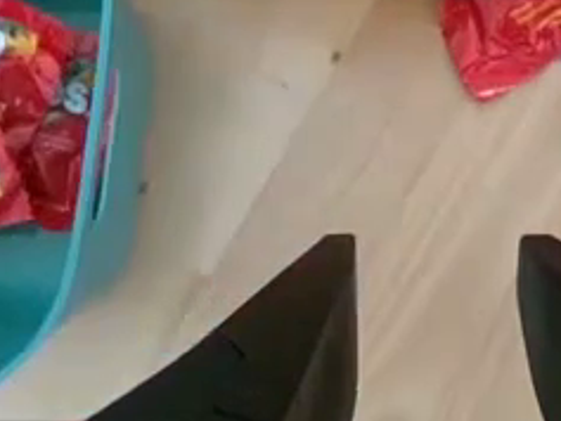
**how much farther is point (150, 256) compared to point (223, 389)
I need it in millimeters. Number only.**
220

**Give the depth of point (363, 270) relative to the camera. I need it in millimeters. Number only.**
275

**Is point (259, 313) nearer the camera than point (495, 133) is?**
Yes.

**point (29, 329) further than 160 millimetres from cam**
Yes.

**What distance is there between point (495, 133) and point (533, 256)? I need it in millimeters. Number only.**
178

